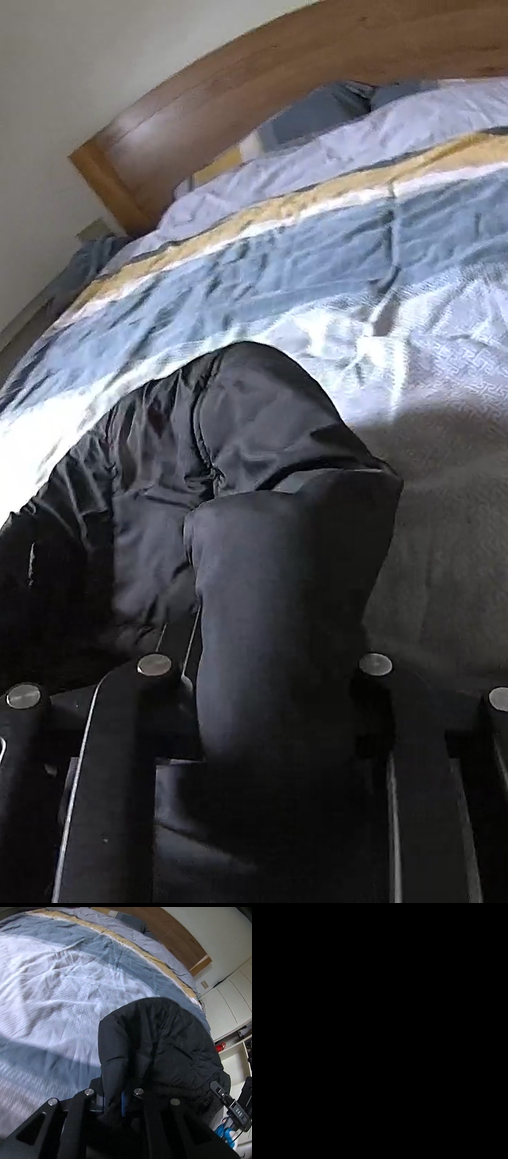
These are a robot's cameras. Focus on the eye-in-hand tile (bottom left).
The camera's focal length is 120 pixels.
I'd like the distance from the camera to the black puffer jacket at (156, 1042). approx. 208 millimeters
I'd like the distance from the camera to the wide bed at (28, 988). approx. 152 millimeters
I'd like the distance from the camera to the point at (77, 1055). approx. 165 millimeters
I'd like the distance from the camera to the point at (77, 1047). approx. 170 millimeters
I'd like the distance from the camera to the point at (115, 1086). approx. 92 millimeters
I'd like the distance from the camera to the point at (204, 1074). approx. 186 millimeters
